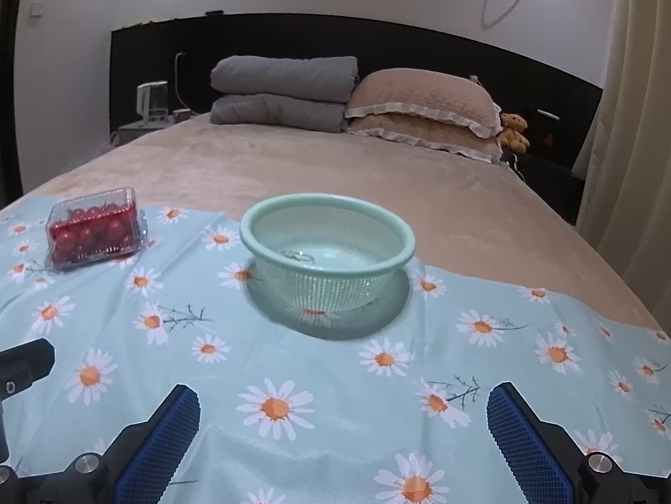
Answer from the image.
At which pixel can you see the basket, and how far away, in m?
(328, 225), 0.518 m

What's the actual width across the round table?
no round table in view

